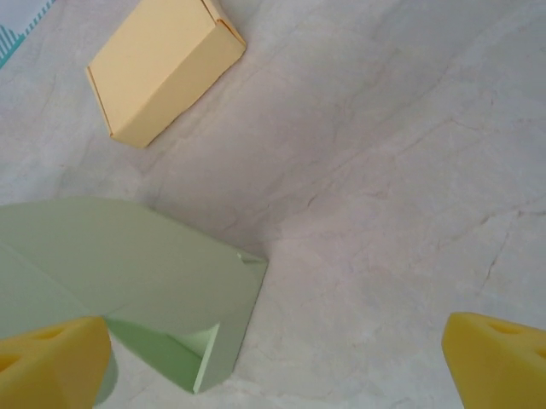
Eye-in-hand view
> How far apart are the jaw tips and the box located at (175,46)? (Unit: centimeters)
27.4 cm
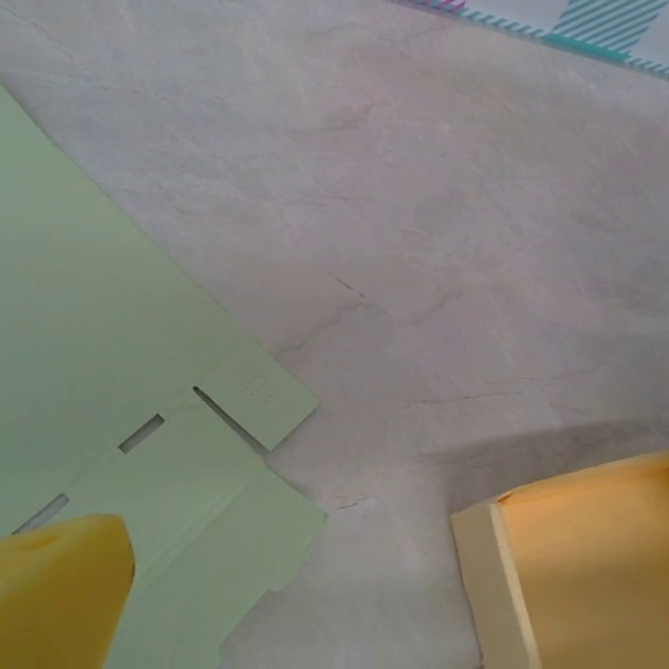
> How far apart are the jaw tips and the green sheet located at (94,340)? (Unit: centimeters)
20.2 cm
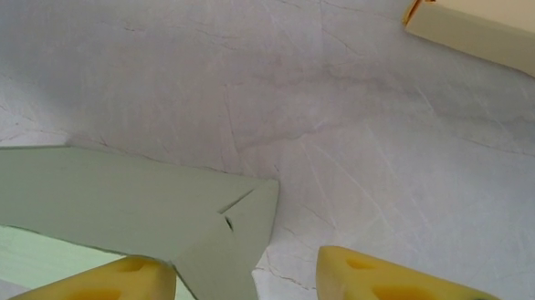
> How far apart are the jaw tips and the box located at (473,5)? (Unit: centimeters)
14.9 cm
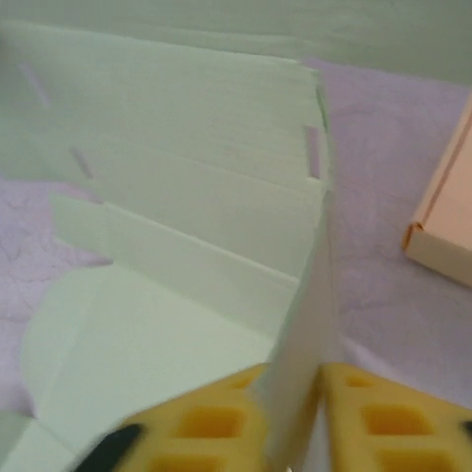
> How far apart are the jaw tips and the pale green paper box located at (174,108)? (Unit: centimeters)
10.7 cm
